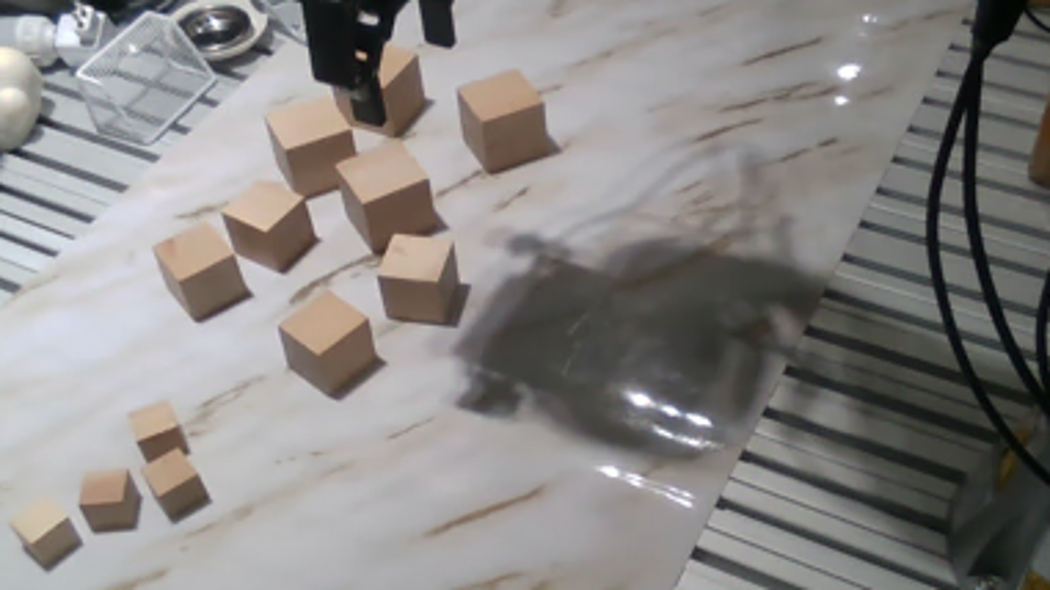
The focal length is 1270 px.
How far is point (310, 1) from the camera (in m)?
0.731
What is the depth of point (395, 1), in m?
0.768
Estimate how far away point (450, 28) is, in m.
0.852
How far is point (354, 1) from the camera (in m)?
0.767
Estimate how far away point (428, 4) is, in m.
0.845
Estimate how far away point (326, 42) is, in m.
0.745
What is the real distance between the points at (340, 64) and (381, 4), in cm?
4.7
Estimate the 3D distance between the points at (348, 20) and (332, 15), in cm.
1.1
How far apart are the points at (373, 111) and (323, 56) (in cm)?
5.4
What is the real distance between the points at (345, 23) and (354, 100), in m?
0.067
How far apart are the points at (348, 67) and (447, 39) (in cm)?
12.5
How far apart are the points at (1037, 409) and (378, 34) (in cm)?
44.4
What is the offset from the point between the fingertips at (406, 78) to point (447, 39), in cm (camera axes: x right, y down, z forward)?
2.6, -3.0, 1.9
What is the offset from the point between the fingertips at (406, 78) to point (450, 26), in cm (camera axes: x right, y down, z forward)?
2.8, -3.7, 1.0
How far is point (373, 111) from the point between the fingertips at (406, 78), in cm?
5.1
